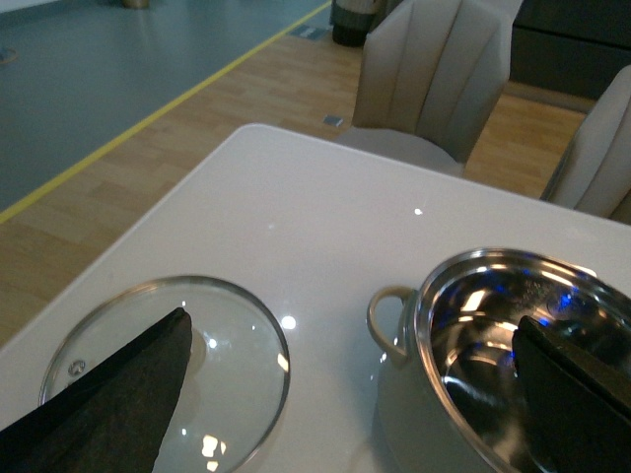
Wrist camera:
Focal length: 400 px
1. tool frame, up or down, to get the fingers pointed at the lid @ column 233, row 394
Move the gripper down.
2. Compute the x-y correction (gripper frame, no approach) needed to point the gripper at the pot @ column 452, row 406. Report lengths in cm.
Shift 8.6 cm right and 16.3 cm down.
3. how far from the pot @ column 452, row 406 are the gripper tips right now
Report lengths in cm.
It's 21.0 cm.
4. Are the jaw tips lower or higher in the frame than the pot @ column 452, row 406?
The jaw tips are higher in the frame.
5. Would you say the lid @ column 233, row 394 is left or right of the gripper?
Confirmed: left.
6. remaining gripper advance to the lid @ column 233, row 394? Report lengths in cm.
That'd be 18.3 cm.
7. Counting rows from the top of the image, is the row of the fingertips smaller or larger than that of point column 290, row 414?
The row number is smaller for the fingertips.
